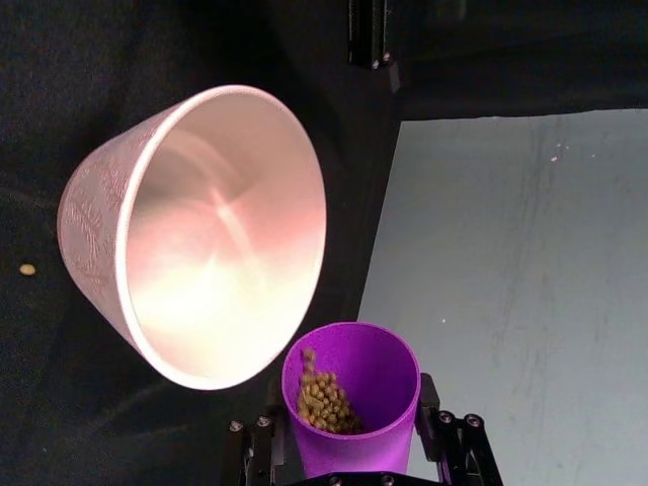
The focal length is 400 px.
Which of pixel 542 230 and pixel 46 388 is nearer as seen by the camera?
pixel 46 388

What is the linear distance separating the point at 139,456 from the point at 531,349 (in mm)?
611

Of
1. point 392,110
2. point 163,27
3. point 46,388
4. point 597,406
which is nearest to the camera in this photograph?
point 46,388

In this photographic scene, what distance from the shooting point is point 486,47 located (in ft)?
2.284

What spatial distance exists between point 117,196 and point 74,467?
0.522ft

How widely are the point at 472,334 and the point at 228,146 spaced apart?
0.607 m

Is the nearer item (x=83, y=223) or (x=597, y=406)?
(x=83, y=223)

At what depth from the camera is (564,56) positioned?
0.637 metres

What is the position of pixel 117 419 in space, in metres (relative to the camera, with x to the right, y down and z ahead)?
(-0.114, 0.098, 0.220)

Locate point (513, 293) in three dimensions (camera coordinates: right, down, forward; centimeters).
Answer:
(32.6, 8.5, 68.0)

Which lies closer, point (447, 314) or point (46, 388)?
point (46, 388)

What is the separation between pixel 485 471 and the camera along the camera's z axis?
12.0 centimetres

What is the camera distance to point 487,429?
2.125 ft

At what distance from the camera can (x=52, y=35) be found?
16.7cm

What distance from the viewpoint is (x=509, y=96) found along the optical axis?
67.9 cm

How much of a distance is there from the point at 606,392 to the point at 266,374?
545mm

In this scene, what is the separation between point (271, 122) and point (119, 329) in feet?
0.379

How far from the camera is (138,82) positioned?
0.203 meters

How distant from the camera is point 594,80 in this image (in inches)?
24.33

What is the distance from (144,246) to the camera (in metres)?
0.212

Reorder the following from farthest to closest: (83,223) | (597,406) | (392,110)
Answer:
1. (597,406)
2. (392,110)
3. (83,223)

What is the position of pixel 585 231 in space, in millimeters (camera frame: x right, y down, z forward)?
(434, -20, 654)

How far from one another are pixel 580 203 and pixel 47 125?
2.446 feet
